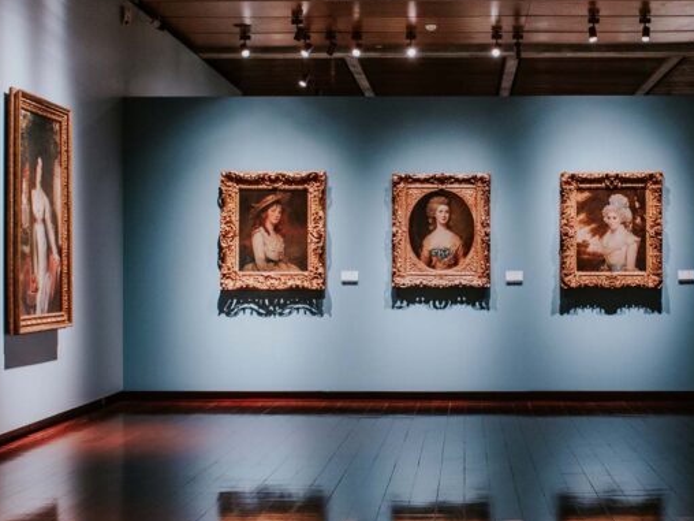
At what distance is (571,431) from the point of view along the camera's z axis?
1115cm

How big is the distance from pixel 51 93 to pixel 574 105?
6.52 m

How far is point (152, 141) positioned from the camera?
46.1 feet

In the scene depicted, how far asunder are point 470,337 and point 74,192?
526 cm

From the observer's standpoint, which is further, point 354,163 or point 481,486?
point 354,163

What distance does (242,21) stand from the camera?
1490 cm

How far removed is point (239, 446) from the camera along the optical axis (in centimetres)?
1044

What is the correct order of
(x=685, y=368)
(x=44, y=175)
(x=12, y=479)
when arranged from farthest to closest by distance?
(x=685, y=368)
(x=44, y=175)
(x=12, y=479)

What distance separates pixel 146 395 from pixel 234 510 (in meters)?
6.78

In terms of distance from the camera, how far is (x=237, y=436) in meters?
11.0

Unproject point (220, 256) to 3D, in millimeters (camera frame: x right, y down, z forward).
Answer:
(-1617, -66, 13995)

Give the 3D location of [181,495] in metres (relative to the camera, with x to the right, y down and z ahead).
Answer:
(-1.22, 1.74, 8.22)

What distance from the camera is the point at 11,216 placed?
10262 mm

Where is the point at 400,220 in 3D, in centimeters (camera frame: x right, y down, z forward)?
(71, -52, 1378)

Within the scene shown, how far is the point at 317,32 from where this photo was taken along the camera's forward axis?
50.8ft

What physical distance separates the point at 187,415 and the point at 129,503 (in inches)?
186

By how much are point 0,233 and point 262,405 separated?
177 inches

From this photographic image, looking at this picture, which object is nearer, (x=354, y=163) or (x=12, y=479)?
(x=12, y=479)

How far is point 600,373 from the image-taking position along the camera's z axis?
13.7 meters

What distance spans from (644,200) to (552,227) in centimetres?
124

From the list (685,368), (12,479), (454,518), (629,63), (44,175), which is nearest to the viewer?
(454,518)

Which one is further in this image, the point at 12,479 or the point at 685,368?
the point at 685,368

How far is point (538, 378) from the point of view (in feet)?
45.2
